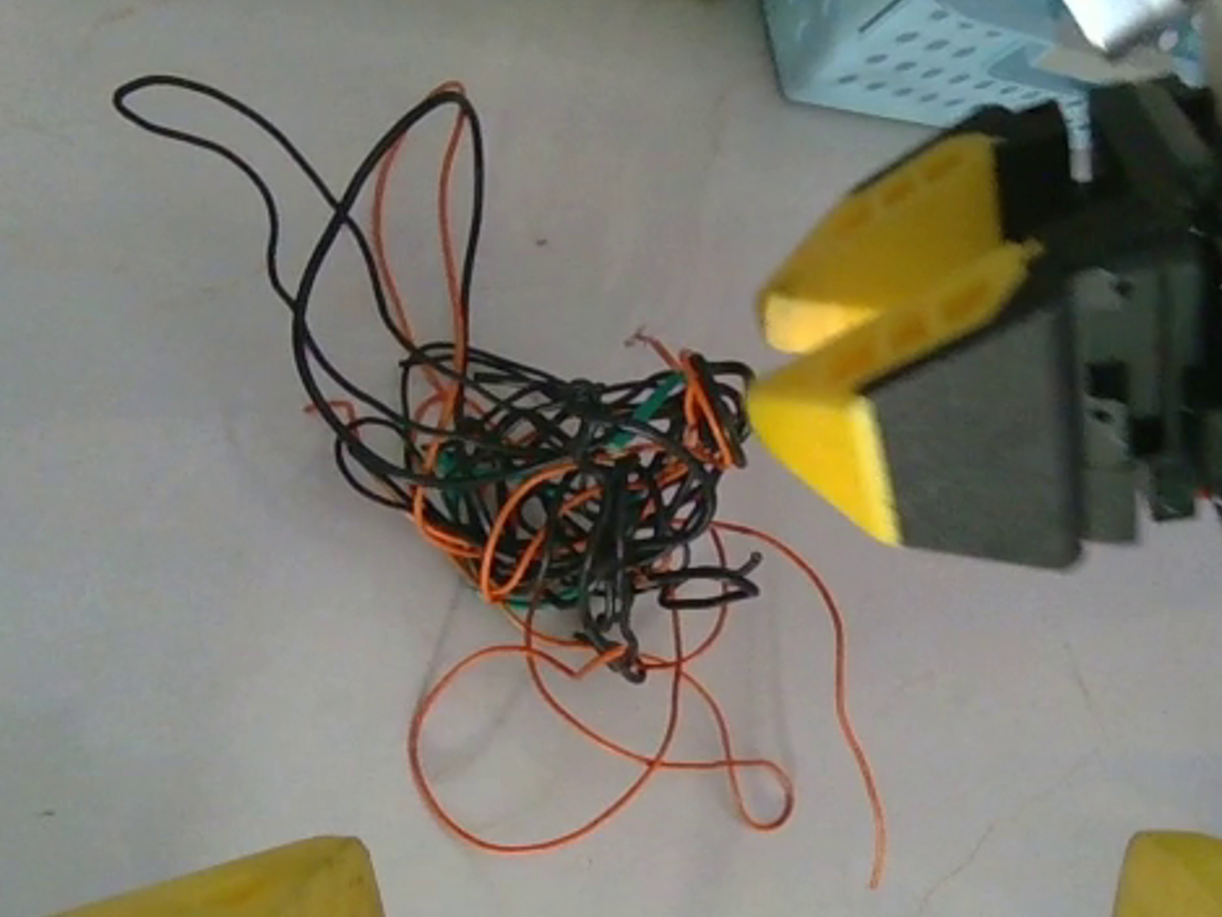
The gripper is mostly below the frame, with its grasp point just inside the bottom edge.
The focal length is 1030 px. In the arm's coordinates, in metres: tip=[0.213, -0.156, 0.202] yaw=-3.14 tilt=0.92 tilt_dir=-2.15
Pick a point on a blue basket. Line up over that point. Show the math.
Blue basket: pixel (918, 11)
Going straight down, the gripper lands at: (286, 835)
Offset right in the picture ≈ 0.148 m
Offset up in the picture ≈ 0.253 m
Picture right, in the arm's axes = (cos(yaw), sin(yaw)) = (cos(-3.14), sin(-3.14)) = (-1.000, -0.002)
Picture up, in the arm's axes = (-sin(yaw), cos(yaw)) = (0.002, -1.000)
Move = offset right × picture right + offset up × picture up = 0.148 × (-1.000, -0.002) + 0.253 × (0.002, -1.000) = (-0.147, -0.253) m
Target = tip + move = (0.213, -0.156) + (-0.147, -0.253) = (0.066, -0.409) m
Distance to move = √((-0.147)² + (-0.253)²) = 0.293 m
Already lined up (within 0.02 m)? 0.293 ≥ 0.02, so no
